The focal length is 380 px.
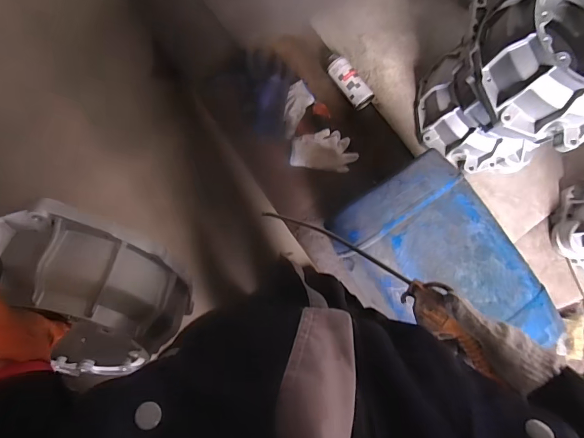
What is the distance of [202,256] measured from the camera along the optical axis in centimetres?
131.8

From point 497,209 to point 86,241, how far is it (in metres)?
0.964

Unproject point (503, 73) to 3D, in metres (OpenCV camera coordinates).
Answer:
(0.397, -0.273, 0.721)

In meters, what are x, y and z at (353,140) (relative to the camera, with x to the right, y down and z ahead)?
(0.172, -0.221, 1.073)

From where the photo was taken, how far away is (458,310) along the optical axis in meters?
0.399

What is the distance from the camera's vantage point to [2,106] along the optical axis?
1.311 m

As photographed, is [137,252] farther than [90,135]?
No

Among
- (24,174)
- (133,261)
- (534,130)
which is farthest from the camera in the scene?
(24,174)

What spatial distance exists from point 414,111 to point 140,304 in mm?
838

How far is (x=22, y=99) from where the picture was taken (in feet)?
4.325

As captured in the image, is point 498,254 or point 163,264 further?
point 498,254

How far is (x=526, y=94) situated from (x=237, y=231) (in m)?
0.906

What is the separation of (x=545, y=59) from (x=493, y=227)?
1.040ft

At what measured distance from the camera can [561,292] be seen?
996 mm

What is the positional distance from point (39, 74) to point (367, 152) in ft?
3.801

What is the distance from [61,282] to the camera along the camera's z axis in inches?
19.25

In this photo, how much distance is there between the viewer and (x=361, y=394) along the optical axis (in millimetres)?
218

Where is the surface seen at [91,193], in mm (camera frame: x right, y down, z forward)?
(-692, -87, 1303)

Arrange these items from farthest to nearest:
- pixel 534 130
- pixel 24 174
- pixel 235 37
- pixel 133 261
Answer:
pixel 24 174 > pixel 235 37 > pixel 534 130 > pixel 133 261

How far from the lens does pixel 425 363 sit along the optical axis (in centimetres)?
24.6

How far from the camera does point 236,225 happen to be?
130.6 cm

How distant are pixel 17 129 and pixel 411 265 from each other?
1.375 metres

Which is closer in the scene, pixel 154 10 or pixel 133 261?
pixel 133 261
